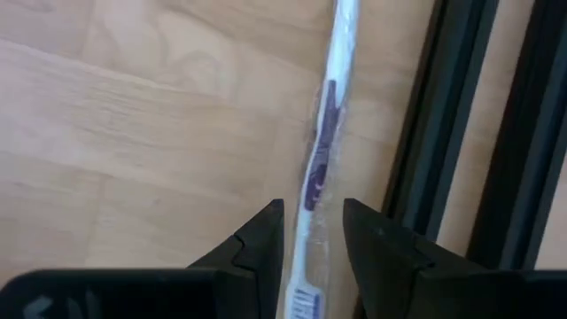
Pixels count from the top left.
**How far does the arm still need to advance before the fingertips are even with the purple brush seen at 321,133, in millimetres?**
38 mm.

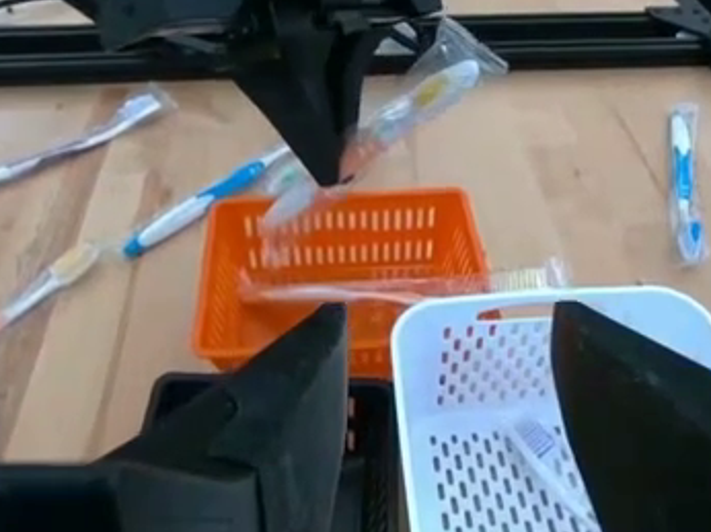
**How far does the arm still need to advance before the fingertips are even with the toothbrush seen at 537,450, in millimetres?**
176 mm.

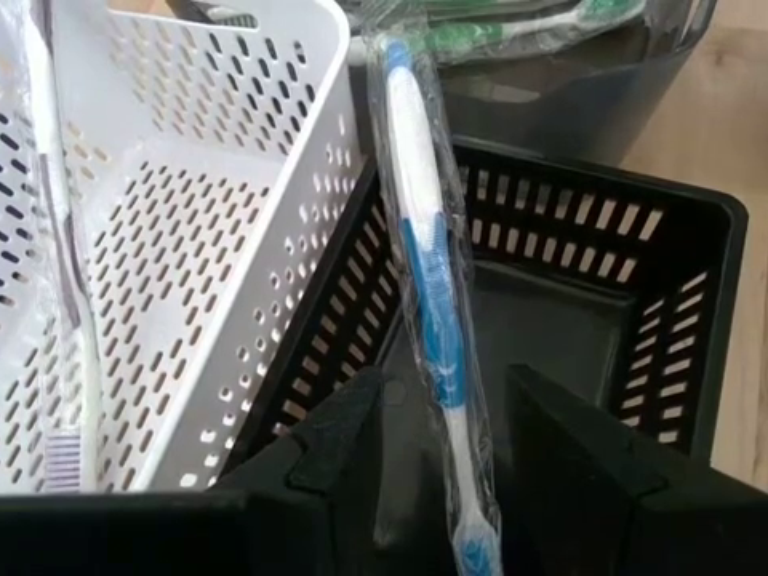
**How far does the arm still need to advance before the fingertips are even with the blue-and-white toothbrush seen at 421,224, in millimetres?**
59 mm.

